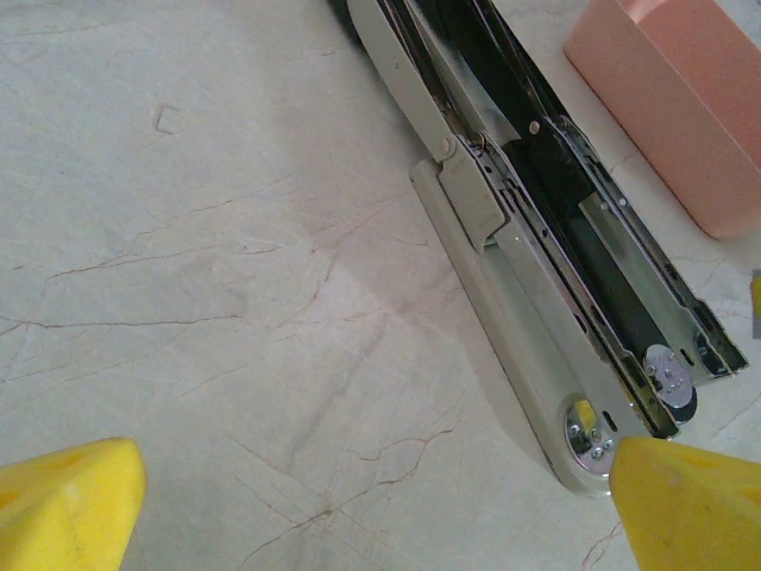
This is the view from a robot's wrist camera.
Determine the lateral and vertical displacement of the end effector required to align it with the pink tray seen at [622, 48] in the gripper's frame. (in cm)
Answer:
14.8 cm to the right / 8.0 cm up
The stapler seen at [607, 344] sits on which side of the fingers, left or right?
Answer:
Right
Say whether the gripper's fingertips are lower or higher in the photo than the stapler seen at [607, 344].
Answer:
Lower
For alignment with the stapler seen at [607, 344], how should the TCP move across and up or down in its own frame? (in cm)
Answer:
8.4 cm to the right / 2.1 cm down
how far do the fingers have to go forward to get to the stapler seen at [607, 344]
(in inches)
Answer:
2.9 in
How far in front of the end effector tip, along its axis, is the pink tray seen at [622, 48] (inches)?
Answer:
9.5 in
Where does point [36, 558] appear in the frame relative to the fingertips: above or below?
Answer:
Below
